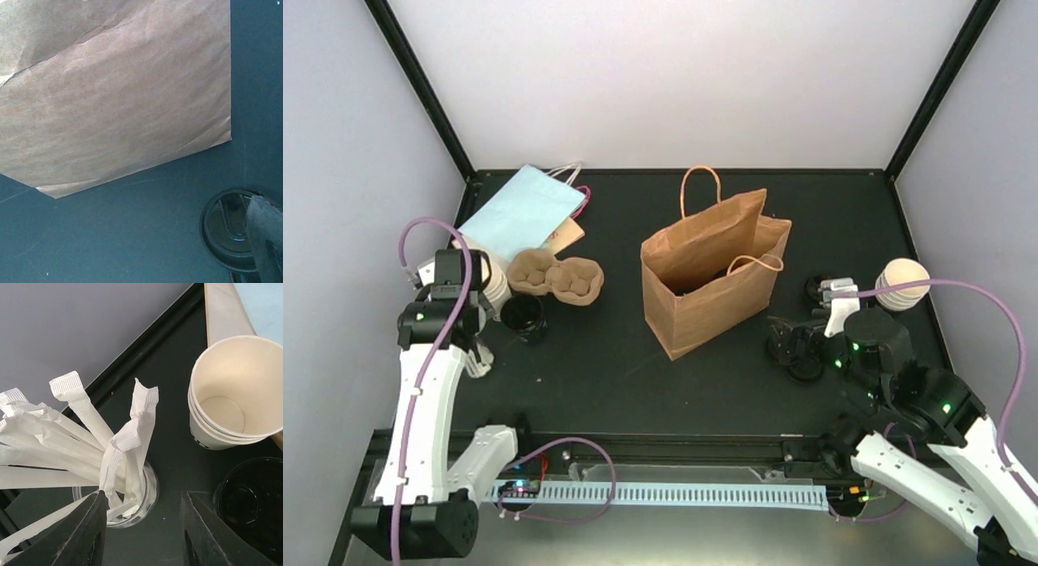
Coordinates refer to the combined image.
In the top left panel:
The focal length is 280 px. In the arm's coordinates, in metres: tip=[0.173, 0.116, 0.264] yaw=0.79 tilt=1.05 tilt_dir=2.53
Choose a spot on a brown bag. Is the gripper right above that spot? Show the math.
Brown bag: pixel (87, 65)
Where the gripper would land: (187, 267)
Offset right in the image ≈ -0.028 m
Offset up in the image ≈ 0.098 m
Image right, in the arm's axes = (cos(yaw), sin(yaw)) = (cos(0.79), sin(0.79)) = (0.704, 0.710)
Image up, in the arm's axes = (-sin(yaw), cos(yaw)) = (-0.710, 0.704)
Move = offset right · image right + offset up · image up = -0.028 · (0.704, 0.710) + 0.098 · (-0.710, 0.704) = (-0.089, 0.049) m
Target = tip + move = (0.173, 0.116) + (-0.089, 0.049) = (0.084, 0.165) m
Length of the move = √((-0.089)² + 0.049²) = 0.102 m
Lined up (within 0.02 m)? 0.102 ≥ 0.02, so no
